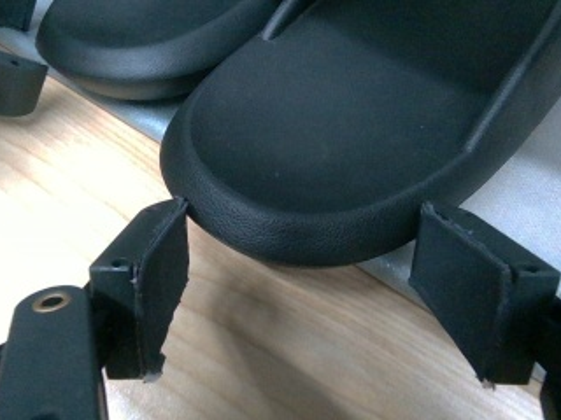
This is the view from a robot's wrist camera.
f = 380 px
(1) How far is point column 107, row 41 from where the picture was taken?
Solution: Roughly 132 mm
(2) How far is point column 228, row 160 from where the picture was taken?
Solution: Roughly 103 mm
(3) How far is point column 62, row 181 from where the picture was taken?
Solution: Roughly 141 mm
(4) How far is point column 183, row 205 from where the picture was taken?
Solution: Roughly 89 mm
(5) How far is point column 230, row 44 from where the picture was taken?
Solution: Roughly 131 mm
(6) How far is point column 411, row 396 from where the picture was taken?
Solution: Roughly 109 mm
(7) Find the depth of point column 497, row 149.
Solution: Roughly 98 mm
(8) Give me the direct distance from point column 107, row 41 to point column 183, row 205.
Solution: Roughly 83 mm
